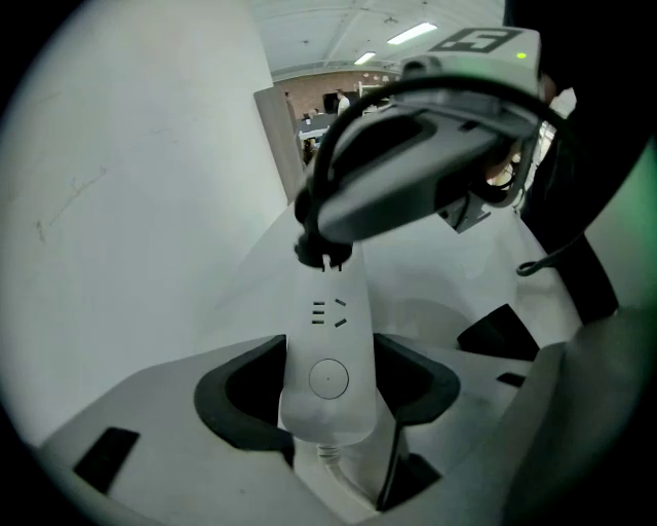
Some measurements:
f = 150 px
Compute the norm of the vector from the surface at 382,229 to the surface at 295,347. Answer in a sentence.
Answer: I get 8.0 centimeters.
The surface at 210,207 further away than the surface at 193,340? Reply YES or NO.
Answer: YES
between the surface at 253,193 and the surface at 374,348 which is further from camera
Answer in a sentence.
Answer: The surface at 253,193 lies farther out.
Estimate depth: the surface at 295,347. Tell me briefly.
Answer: Roughly 8.4 centimeters.
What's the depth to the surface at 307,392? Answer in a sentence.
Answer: It's about 6.9 centimeters away.
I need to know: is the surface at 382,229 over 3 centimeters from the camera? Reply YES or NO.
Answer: YES
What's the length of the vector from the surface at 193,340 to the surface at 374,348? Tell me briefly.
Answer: Close to 22.7 centimeters.
